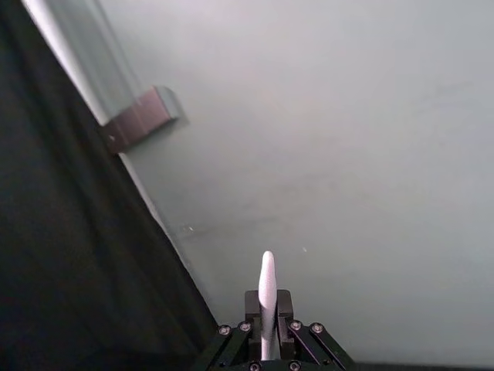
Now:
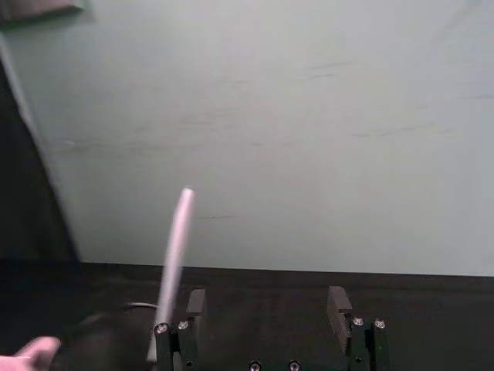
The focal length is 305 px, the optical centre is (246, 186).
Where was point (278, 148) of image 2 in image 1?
[395, 195]
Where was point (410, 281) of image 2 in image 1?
out of view
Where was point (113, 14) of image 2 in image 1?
[201, 113]
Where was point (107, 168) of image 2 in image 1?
[226, 245]
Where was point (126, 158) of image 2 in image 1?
[241, 234]
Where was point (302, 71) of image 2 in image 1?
[402, 110]
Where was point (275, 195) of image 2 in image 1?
[404, 245]
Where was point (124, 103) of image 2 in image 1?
[228, 186]
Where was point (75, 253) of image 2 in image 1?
[215, 325]
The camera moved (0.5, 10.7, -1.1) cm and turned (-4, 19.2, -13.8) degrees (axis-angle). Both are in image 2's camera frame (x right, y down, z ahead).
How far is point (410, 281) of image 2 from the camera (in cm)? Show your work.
In image 1: out of view, so can't triangulate
Depth by eye ≈ 38.8 cm
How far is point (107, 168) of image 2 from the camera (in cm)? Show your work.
In image 1: (226, 245)
Lens distortion: small
Without the rotation = (226, 245) rotated by (4, -19.2, 13.8) degrees = (106, 208)
Parallax in y = 208 - 168 = 40 px
Pixels from centre = 208 - 186 = 22 px
Depth = (focal length * move down - pixels from centre * move ahead) / parallax = (305 * 10.7 - 22 * (-1.1)) / 40 = (3263.5 - (-24.2)) / 40 = 3287.7 / 40 = 82.2 cm
